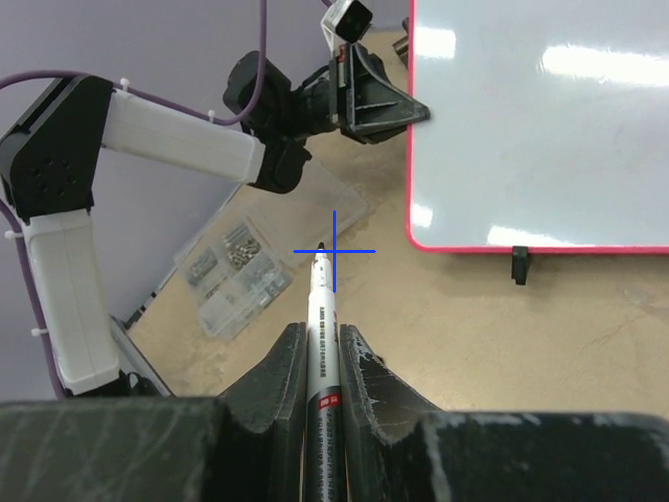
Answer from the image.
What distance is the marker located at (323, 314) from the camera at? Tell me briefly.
Close to 14.7 centimetres.
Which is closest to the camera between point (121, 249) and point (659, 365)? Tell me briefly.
Point (659, 365), it seems.
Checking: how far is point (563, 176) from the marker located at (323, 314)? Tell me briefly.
Just about 33.8 centimetres.
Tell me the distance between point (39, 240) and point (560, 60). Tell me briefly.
49.5 centimetres
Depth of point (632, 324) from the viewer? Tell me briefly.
Its depth is about 37.9 centimetres.
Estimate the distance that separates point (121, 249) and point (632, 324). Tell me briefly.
It comes to 73.2 centimetres.
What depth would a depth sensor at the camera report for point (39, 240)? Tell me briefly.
40.0 centimetres from the camera.
